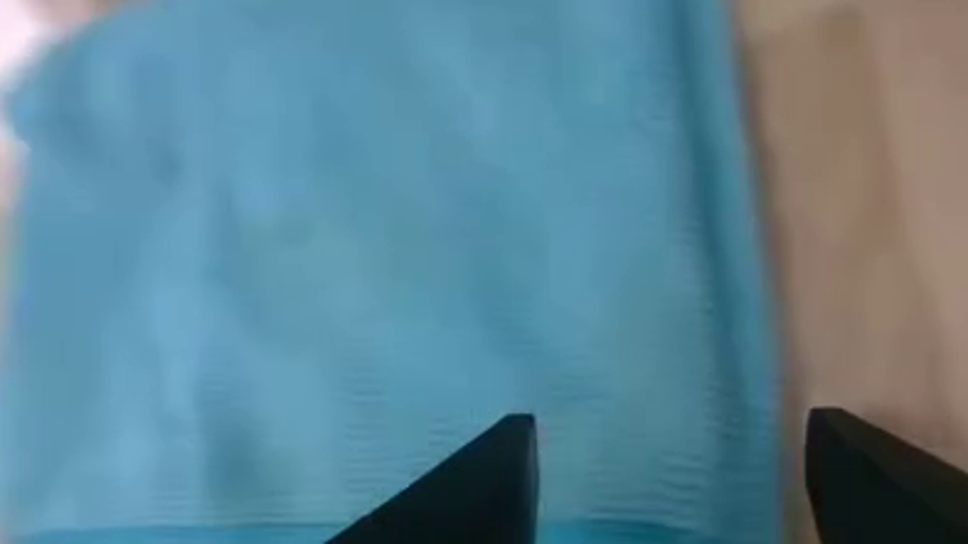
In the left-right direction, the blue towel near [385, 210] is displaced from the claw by 53 mm left.
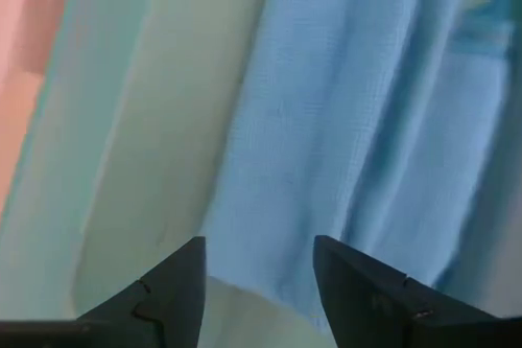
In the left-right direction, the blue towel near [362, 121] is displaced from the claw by 39 mm right.
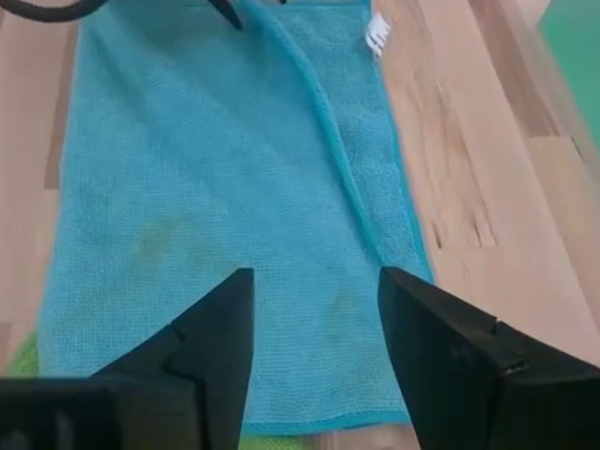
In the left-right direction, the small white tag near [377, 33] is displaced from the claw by 66 mm right.
